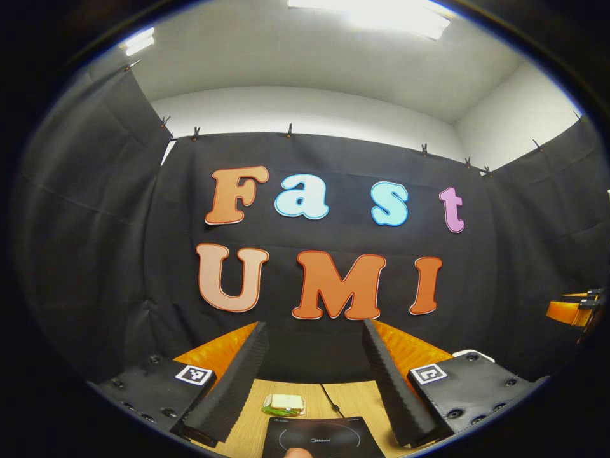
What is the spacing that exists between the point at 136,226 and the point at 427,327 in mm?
1427

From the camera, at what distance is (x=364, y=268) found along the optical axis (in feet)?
2.504

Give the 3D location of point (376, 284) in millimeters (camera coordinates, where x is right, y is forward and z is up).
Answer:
(287, 755, -252)

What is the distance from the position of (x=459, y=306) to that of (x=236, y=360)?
3.717 ft

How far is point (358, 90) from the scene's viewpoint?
1935 millimetres

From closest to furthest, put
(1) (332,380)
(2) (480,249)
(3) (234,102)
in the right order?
(1) (332,380), (2) (480,249), (3) (234,102)

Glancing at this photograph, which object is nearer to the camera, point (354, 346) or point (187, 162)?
point (354, 346)

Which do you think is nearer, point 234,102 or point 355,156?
point 355,156

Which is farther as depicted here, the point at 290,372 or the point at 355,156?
the point at 355,156

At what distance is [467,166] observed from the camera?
0.989 meters

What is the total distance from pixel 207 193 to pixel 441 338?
1.404 meters

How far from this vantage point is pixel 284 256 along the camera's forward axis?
0.777 metres

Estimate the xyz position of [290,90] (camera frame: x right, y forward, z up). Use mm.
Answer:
(-185, 1889, 1886)

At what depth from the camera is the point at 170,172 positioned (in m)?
0.819

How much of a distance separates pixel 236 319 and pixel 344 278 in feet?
1.573

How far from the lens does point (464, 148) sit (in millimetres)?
1868

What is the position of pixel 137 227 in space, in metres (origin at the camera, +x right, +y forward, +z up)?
(-0.733, 0.664, 0.010)

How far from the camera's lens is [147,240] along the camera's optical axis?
69.9 centimetres

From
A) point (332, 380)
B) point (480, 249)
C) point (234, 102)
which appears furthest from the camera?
point (234, 102)

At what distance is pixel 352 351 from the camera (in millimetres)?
699

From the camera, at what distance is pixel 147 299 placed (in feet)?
2.126

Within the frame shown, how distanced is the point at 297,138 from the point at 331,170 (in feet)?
0.922

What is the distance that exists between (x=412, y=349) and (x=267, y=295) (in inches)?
28.26
